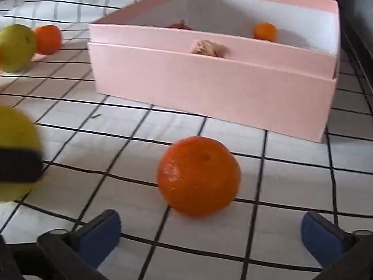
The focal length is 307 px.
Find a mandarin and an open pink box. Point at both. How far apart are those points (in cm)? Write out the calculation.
Mandarin: pixel (198, 176), depth ≈ 14.8 cm
Open pink box: pixel (214, 84), depth ≈ 21.9 cm
Offset across the image ≈ 5.9 cm
Depth offset = 21.9 - 14.8 = 7.1 cm
Total distance = sqrt(offset across the image^2 + depth offset^2) = sqrt(5.9^2 + 7.1^2) = 9.2 cm
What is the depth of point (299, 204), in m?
0.172
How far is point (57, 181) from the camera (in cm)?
18.4
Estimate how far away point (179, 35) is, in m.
0.208
